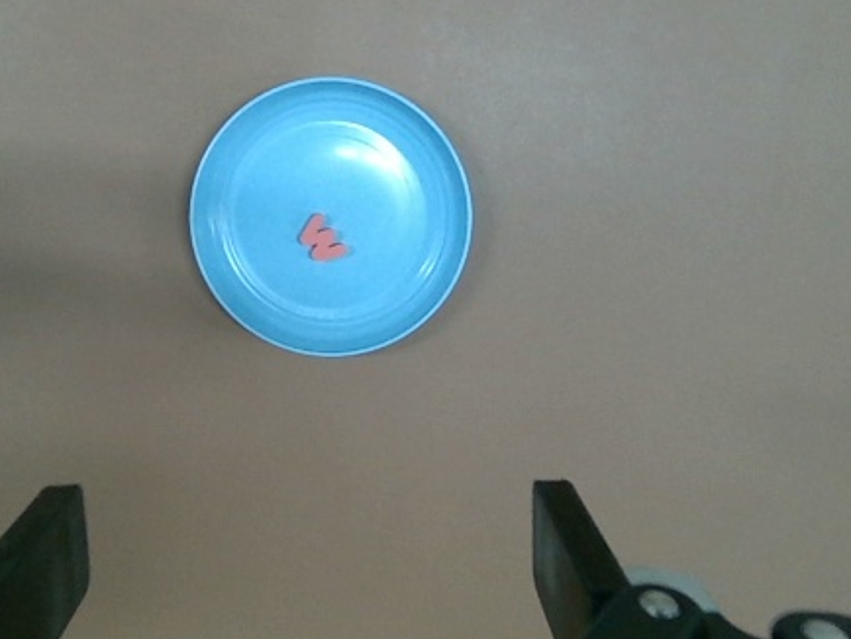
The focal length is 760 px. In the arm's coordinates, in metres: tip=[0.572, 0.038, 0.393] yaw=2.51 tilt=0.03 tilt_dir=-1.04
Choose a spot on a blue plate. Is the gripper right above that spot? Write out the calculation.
Blue plate: pixel (332, 218)
Going straight down, the gripper lands at: (355, 243)
Offset right in the picture ≈ -0.016 m
Offset up in the picture ≈ 0.018 m
Picture right, in the arm's axes = (cos(yaw), sin(yaw)) = (cos(2.51), sin(2.51)) = (-0.807, 0.590)
Picture up, in the arm's axes = (-sin(yaw), cos(yaw)) = (-0.590, -0.807)
Move = offset right × picture right + offset up × picture up = -0.016 × (-0.807, 0.590) + 0.018 × (-0.590, -0.807) = (0.002, -0.024) m
Goal = tip + move = (0.572, 0.038) + (0.002, -0.024) = (0.574, 0.014) m
Length of the move = √(0.002² + (-0.024)²) = 0.024 m
Lined up (within 0.02 m)? 0.024 ≥ 0.02, so no
